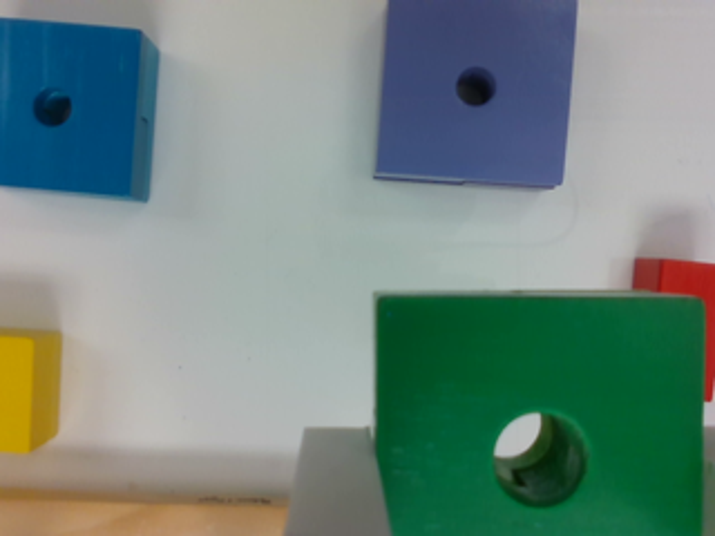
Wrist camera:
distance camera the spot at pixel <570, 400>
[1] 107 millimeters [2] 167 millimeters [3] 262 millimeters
1
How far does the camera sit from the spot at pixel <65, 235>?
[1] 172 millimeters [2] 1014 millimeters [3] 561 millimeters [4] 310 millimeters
4
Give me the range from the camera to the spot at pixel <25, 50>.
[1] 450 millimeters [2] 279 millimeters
2
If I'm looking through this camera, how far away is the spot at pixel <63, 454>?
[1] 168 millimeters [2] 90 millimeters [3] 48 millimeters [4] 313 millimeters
4
